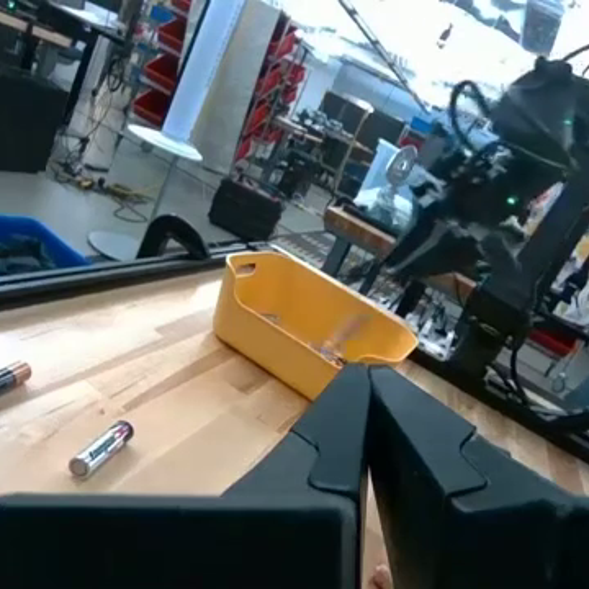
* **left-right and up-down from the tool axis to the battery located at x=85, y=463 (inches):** left 5.9, then down 5.5
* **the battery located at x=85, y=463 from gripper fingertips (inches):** 10.1
